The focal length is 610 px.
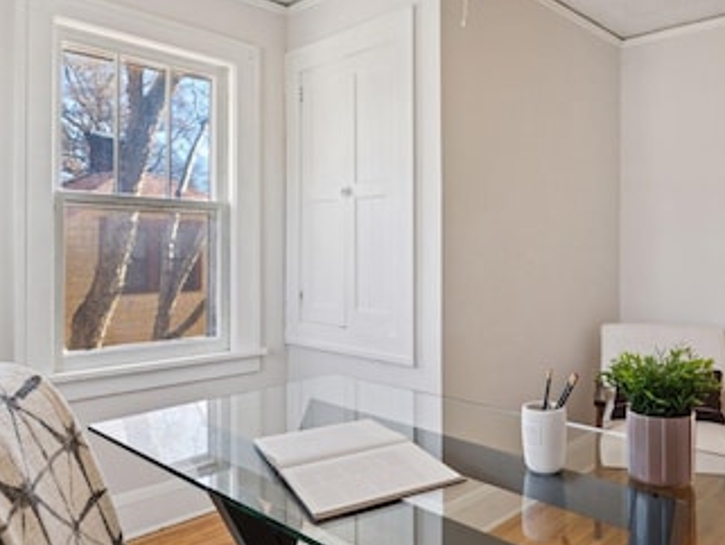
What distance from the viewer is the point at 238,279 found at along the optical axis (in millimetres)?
3311

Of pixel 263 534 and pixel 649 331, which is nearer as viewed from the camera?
pixel 263 534

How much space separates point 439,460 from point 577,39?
2598mm

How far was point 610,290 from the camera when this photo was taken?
3435 millimetres

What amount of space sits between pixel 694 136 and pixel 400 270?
74.6 inches

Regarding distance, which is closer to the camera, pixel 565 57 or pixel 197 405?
pixel 197 405

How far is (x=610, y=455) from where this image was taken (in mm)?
1477

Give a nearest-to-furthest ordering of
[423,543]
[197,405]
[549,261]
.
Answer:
[423,543] → [197,405] → [549,261]

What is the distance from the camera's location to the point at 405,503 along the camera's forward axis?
1278 millimetres

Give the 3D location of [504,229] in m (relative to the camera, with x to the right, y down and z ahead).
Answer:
(0.68, -0.20, 2.79)

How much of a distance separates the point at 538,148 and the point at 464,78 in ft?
2.00

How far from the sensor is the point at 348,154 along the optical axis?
9.77 ft

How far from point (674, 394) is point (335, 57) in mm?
2378

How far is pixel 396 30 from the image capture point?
106 inches

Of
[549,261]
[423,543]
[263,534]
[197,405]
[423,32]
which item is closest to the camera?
[423,543]

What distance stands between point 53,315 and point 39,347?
131 millimetres

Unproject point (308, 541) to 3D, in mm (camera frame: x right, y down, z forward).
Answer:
(-81, 484, 1167)

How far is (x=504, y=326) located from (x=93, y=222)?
1850mm

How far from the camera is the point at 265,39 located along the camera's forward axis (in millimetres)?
3337

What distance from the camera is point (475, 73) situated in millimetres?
2627

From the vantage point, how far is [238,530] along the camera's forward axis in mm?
1728

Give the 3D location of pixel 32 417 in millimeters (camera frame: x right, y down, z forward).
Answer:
(-515, 235, 1164)

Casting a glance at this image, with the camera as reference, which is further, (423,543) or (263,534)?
(263,534)
